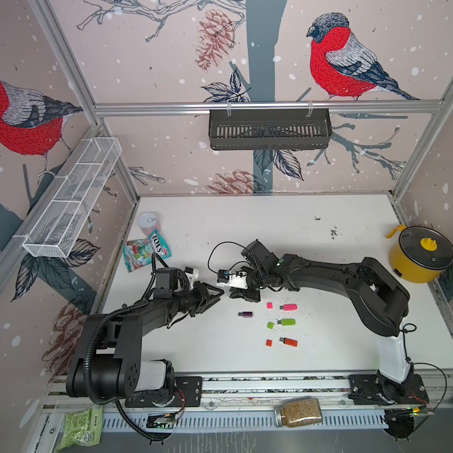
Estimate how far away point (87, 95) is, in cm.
89.6
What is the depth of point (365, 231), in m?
1.107
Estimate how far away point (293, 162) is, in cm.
116.9
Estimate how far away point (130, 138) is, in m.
1.065
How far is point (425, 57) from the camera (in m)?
0.854
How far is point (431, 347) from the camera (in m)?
0.825
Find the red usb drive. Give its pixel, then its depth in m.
(283, 339), 0.833 m
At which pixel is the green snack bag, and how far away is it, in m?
(84, 427), 0.687 m
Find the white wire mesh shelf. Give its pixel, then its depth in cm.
(71, 196), 80.0 cm
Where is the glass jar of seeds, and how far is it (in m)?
(299, 412), 0.677 m
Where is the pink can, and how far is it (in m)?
(149, 222), 1.075 m
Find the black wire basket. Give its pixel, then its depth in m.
(259, 128), 1.081 m
